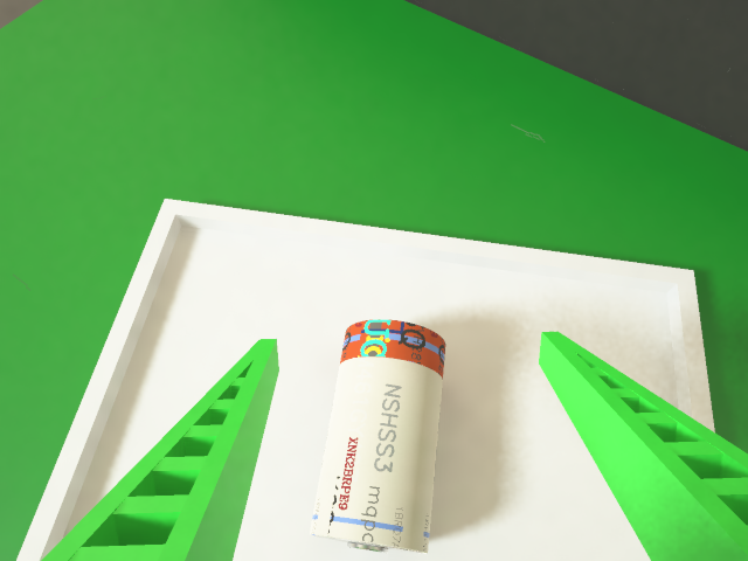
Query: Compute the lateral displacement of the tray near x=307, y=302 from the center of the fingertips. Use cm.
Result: 3 centimeters left.
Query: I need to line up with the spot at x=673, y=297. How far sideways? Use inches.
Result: 4 inches right.
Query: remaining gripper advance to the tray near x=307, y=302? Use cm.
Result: 8 centimeters.
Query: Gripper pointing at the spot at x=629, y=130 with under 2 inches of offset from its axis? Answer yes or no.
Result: No.
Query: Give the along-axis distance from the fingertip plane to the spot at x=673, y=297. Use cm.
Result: 7 centimeters.
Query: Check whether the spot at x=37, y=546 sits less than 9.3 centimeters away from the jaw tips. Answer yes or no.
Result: No.
